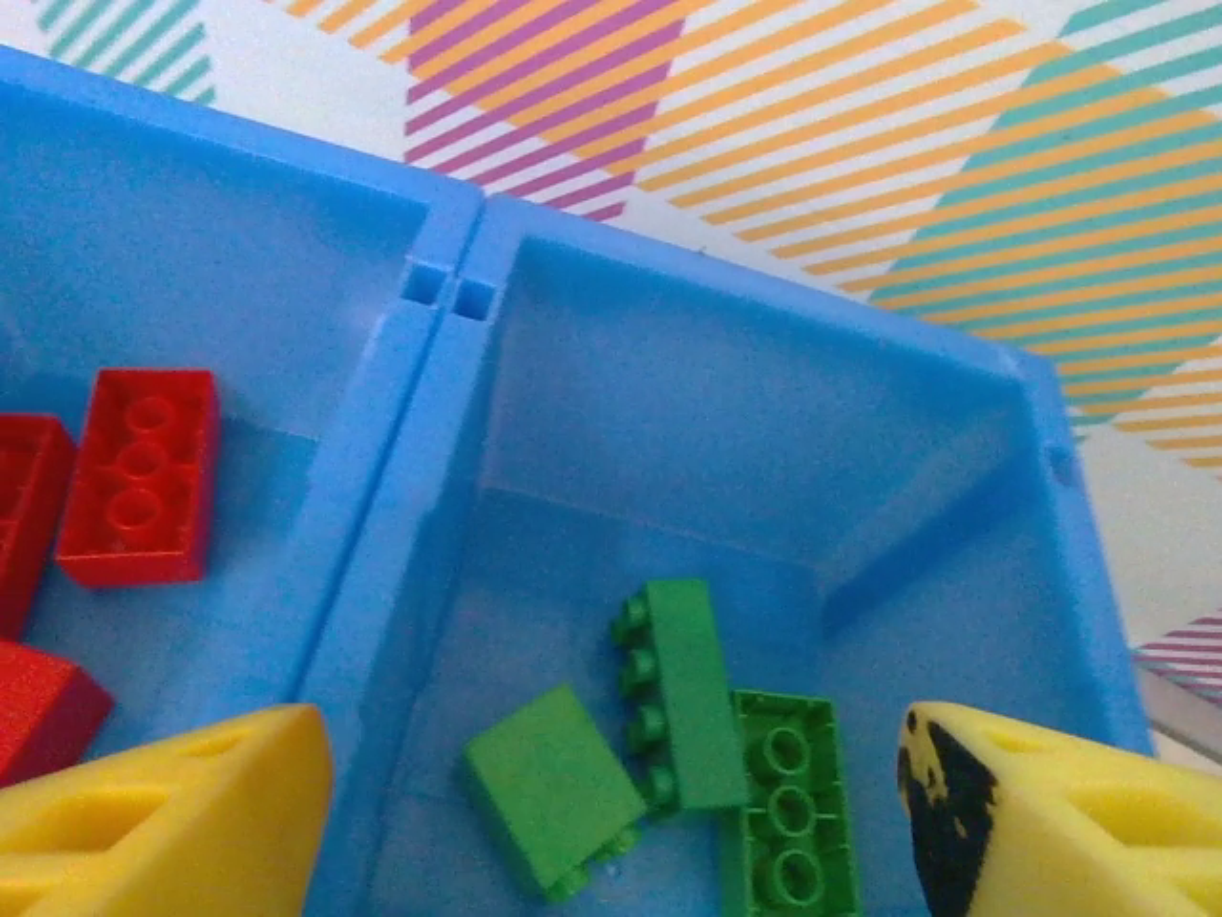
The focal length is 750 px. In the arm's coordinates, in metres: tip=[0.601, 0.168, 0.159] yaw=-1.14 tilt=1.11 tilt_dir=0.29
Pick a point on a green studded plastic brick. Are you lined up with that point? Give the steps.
Green studded plastic brick: at (554, 791)
Going straight down, the gripper lands at: (481, 880)
Gap right in the picture: about 0.013 m
Gap up in the picture: about 0.016 m
Picture right, in the arm's axes = (cos(yaw), sin(yaw)) = (cos(-1.14), sin(-1.14)) = (0.418, -0.909)
Picture up, in the arm's axes = (-sin(yaw), cos(yaw)) = (0.909, 0.418)
Move = gap right * picture right + gap up * picture up = 0.013 * (0.418, -0.909) + 0.016 * (0.909, 0.418) = (0.020, -0.005) m
Goal = tip + move = (0.601, 0.168) + (0.020, -0.005) = (0.621, 0.163) m
Length of the move = sqrt(0.020^2 + (-0.005)^2) = 0.021 m
Lined up (within 0.02 m)? 0.021 >= 0.02, so no
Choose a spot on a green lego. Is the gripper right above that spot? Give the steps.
Green lego: at (787, 845)
Going straight down, the gripper lands at: (481, 880)
Gap right in the picture: about 0.078 m
Gap up in the picture: about 0.008 m
Picture right, in the arm's axes = (cos(yaw), sin(yaw)) = (cos(-1.14), sin(-1.14)) = (0.418, -0.909)
Picture up, in the arm's axes = (-sin(yaw), cos(yaw)) = (0.909, 0.418)
Move = gap right * picture right + gap up * picture up = 0.078 * (0.418, -0.909) + 0.008 * (0.909, 0.418) = (0.040, -0.068) m
Goal = tip + move = (0.601, 0.168) + (0.040, -0.068) = (0.641, 0.100) m
Length of the move = sqrt(0.040^2 + (-0.068)^2) = 0.079 m
Lined up (within 0.02 m)? 0.079 >= 0.02, so no
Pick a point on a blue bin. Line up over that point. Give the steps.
Blue bin: at (638, 409)
Going straight down, the gripper lands at: (481, 880)
Gap right in the picture: about 0.028 m
Gap up in the picture: about 0.115 m
Picture right, in the arm's axes = (cos(yaw), sin(yaw)) = (cos(-1.14), sin(-1.14)) = (0.418, -0.909)
Picture up, in the arm's axes = (-sin(yaw), cos(yaw)) = (0.909, 0.418)
Move = gap right * picture right + gap up * picture up = 0.028 * (0.418, -0.909) + 0.115 * (0.909, 0.418) = (0.116, 0.023) m
Goal = tip + move = (0.601, 0.168) + (0.116, 0.023) = (0.717, 0.191) m
Length of the move = sqrt(0.116^2 + 0.023^2) = 0.118 m
Lined up before moving (within 0.02 m)? 0.118 >= 0.02, so no
